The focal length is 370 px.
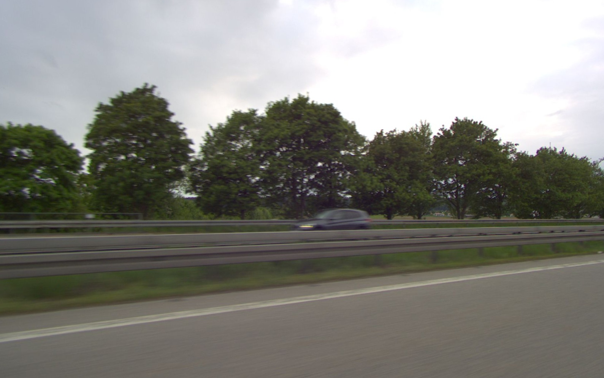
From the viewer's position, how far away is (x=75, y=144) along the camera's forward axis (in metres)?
36.2

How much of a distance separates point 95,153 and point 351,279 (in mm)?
24744

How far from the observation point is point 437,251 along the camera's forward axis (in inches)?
384

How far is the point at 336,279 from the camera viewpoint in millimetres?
7413

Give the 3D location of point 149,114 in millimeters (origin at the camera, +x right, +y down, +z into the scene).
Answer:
(-10100, -4726, 25141)

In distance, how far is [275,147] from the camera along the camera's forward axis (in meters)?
28.5

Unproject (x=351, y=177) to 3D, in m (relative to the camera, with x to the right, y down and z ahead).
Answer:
(4.24, -0.90, 32.04)

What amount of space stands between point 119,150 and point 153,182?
9.34 ft

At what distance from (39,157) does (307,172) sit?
23.8 metres

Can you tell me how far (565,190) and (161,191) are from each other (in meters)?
49.5

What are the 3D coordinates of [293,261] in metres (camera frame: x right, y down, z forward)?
(-0.17, 1.39, 7.41)

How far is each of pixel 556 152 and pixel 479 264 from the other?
54169 millimetres

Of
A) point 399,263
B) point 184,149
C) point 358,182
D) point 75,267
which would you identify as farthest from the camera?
point 358,182

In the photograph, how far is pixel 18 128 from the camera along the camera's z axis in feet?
109

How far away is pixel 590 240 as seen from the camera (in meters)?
13.6

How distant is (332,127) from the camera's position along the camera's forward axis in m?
29.5

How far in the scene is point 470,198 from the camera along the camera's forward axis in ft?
140

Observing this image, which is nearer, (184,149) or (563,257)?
(563,257)

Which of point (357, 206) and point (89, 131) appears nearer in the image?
point (89, 131)

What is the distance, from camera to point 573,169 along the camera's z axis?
49509 mm

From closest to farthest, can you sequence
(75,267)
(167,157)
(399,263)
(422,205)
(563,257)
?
(75,267)
(399,263)
(563,257)
(167,157)
(422,205)

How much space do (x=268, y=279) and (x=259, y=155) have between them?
21573 millimetres
